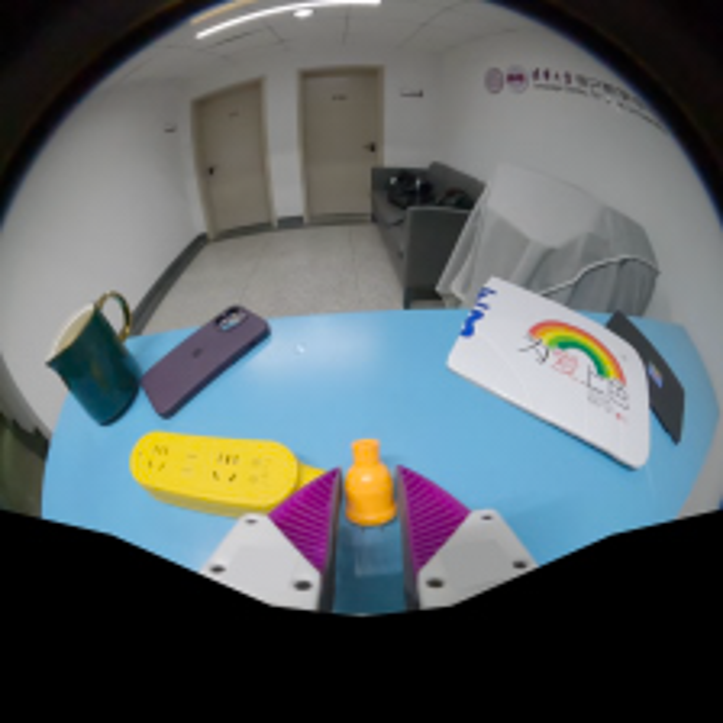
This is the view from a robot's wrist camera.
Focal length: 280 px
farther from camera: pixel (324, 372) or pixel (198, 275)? pixel (198, 275)
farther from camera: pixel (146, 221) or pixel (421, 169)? pixel (421, 169)
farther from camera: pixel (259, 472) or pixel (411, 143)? pixel (411, 143)
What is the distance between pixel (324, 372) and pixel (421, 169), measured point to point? ~326 cm
